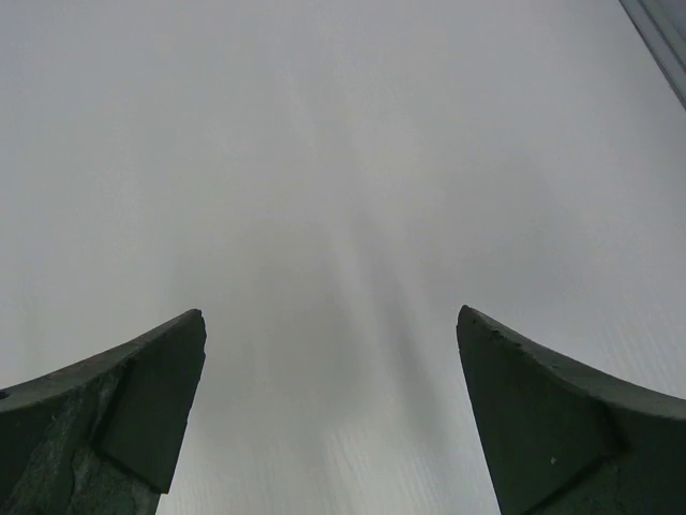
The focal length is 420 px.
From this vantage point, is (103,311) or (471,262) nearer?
(471,262)

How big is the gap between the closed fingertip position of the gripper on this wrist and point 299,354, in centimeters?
13.1

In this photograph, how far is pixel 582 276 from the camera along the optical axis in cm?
25.7

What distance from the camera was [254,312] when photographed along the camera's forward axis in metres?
0.284

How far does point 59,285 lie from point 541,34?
407 millimetres

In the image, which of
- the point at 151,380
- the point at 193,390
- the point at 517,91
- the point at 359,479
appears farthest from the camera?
the point at 517,91

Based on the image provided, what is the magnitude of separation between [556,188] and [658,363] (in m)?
0.119

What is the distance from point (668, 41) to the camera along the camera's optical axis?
0.296 meters

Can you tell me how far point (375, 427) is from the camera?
252 mm

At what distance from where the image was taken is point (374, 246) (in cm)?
28.3

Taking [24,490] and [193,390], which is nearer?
[24,490]

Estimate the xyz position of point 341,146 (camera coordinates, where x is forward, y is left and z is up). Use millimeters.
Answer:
(309, 1, 84)

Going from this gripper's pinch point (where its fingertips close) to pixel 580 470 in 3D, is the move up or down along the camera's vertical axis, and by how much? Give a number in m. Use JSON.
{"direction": "down", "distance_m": 0.018}

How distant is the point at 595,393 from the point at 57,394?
100 mm

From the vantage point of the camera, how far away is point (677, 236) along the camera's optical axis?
0.832 feet

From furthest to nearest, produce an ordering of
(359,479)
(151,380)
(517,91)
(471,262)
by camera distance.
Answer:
(517,91), (471,262), (359,479), (151,380)

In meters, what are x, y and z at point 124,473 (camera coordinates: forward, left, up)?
(0.091, 0.048, -0.047)

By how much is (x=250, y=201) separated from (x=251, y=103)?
0.085 m

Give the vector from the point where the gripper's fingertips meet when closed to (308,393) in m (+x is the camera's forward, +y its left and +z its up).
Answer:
(0.115, 0.018, -0.063)

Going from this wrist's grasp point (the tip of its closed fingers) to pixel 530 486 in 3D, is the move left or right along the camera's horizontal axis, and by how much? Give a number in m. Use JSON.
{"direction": "right", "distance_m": 0.047}

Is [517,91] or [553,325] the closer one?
[553,325]

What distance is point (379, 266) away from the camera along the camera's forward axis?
0.279 metres

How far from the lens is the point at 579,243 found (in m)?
0.262

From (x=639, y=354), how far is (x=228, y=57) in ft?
1.198

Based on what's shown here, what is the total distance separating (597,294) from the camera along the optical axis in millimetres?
252

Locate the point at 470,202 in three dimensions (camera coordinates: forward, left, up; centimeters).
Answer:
(28.1, -8.5, 3.9)

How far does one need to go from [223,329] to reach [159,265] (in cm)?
7.2
